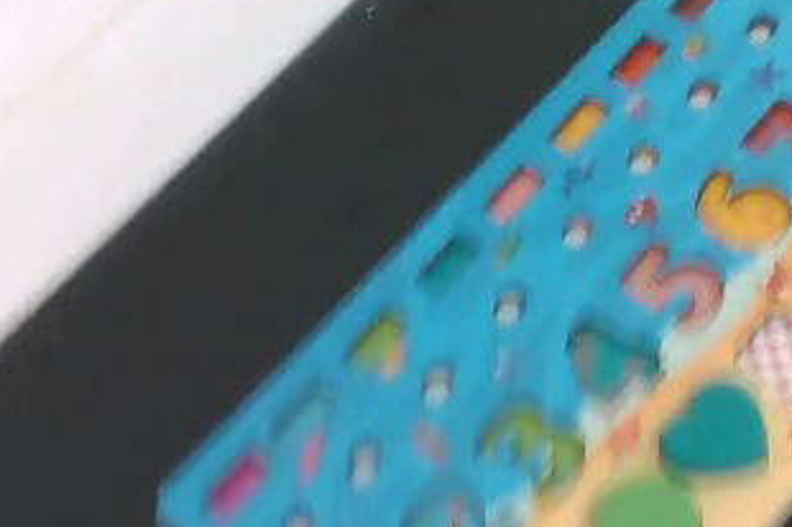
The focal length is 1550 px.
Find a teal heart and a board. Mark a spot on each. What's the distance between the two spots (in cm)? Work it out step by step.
Teal heart: pixel (716, 436), depth ≈ 49.8 cm
Board: pixel (484, 502), depth ≈ 50.2 cm
Difference across the image ≈ 7.8 cm
Depth difference = 50.2 - 49.8 = 0.4 cm
Total distance = √(difference across the image² + depth difference²) = √(7.8² + 0.4²) = 7.8 cm
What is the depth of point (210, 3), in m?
0.617
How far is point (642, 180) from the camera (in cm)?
56.9
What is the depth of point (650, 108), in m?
0.589
